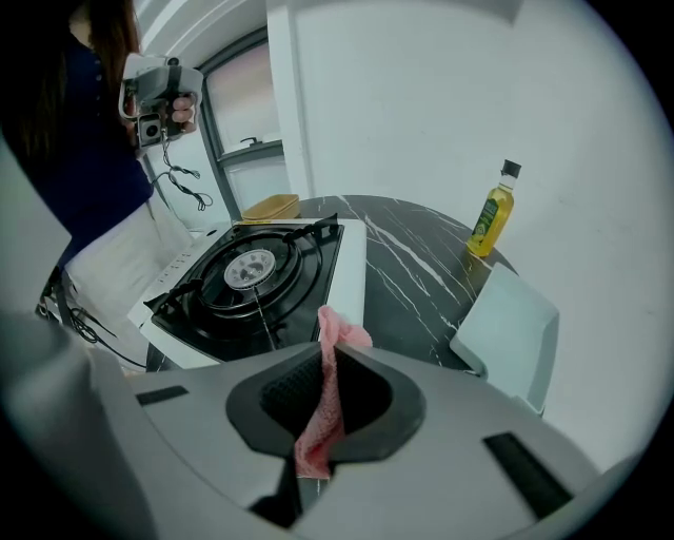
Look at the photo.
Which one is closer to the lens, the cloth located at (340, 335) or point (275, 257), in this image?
cloth located at (340, 335)
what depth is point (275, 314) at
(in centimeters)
13.5
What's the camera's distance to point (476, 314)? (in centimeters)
19.0
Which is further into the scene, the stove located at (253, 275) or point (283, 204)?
point (283, 204)
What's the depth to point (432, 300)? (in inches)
9.0
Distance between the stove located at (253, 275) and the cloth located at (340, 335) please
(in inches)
5.3
